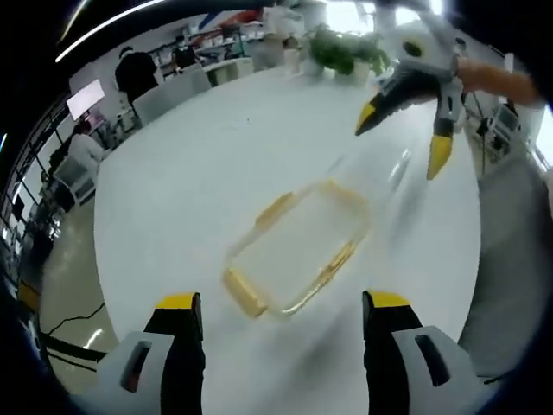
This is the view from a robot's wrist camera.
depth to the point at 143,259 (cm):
22.0
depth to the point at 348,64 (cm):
55.1
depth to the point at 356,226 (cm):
22.2
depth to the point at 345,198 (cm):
25.2
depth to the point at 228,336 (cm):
15.6
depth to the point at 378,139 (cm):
34.0
